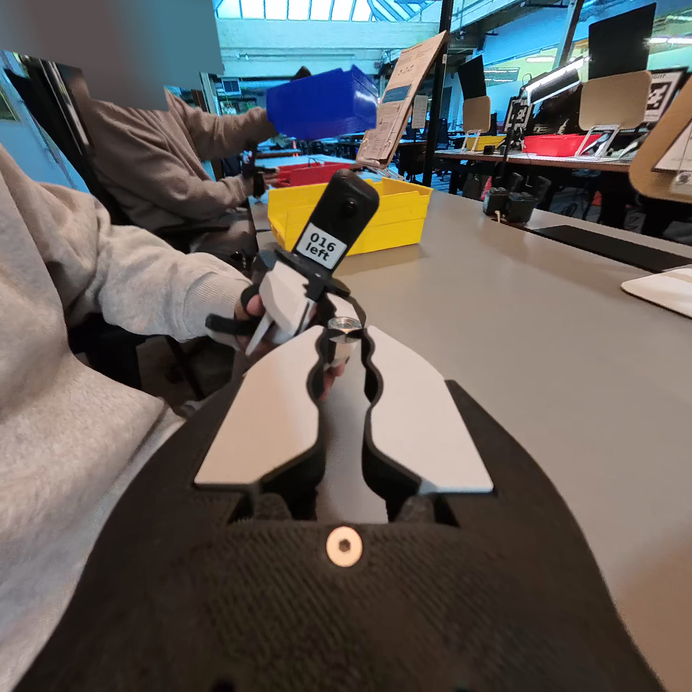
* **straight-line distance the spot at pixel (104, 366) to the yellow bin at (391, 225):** 51.5cm
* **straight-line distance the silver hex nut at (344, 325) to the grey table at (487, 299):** 34.1cm
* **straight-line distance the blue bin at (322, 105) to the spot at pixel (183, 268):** 61.9cm
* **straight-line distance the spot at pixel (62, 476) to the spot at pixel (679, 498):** 38.5cm
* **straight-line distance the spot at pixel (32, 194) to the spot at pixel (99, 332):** 15.2cm
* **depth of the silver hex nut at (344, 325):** 14.3cm
